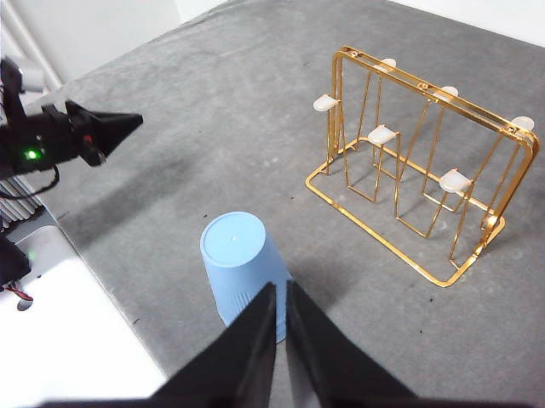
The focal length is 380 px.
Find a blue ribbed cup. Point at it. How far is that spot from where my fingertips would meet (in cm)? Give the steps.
Where the fingertips would meet: at (282, 294), depth ≈ 12.3 cm
Blue ribbed cup: at (241, 257), depth ≈ 31.3 cm
Ahead = object depth - fingertip depth = 31.3 - 12.3 = 19.0 cm
Right of the fingertips ≈ -3.2 cm
Down from the fingertips ≈ 1.5 cm
Distance = √(ahead² + right² + down²) = √(19.0² + (-3.2)² + 1.5²) = 19.3 cm
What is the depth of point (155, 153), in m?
0.618
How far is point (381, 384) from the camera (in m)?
0.069
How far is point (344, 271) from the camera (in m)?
0.450
